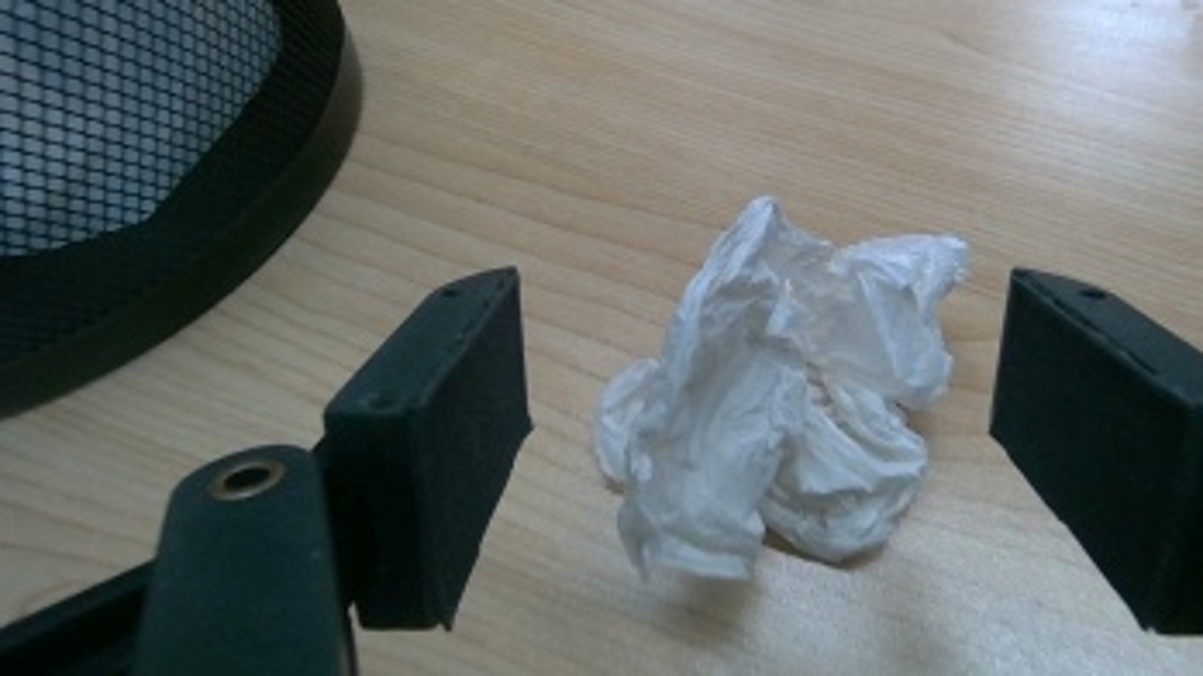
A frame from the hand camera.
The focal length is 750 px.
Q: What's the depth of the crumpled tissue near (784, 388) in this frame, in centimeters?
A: 13 centimeters
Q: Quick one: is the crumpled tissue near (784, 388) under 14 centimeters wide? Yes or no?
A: Yes
